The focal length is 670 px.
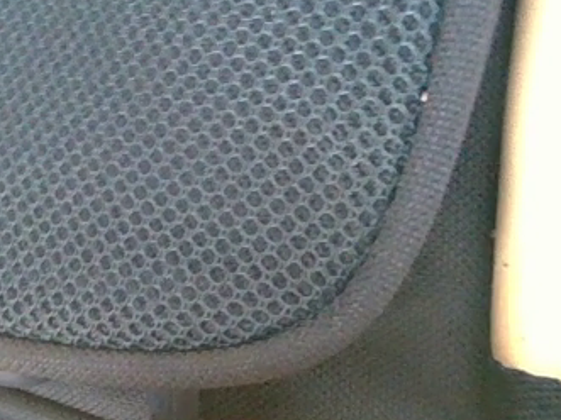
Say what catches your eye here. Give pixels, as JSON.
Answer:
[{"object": "mesh pocket", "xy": [151, 60]}]

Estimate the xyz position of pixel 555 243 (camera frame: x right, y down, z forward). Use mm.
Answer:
(35, 4, 92)

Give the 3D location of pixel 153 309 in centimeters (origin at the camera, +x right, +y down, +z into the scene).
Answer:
(-1.6, 1.2, 8.2)

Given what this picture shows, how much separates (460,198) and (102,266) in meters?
0.05

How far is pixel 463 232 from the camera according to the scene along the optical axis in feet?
0.33

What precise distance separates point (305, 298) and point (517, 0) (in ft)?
0.16

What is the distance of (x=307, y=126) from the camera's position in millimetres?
81

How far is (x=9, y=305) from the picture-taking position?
83 mm

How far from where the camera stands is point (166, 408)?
0.09 m

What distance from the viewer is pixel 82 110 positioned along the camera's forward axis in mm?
85

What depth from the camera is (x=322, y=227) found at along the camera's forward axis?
80mm

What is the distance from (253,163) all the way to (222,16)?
0.02 meters

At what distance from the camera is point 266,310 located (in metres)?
0.08

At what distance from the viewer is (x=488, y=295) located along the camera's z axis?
0.10m

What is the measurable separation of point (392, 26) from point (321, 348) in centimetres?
3.9
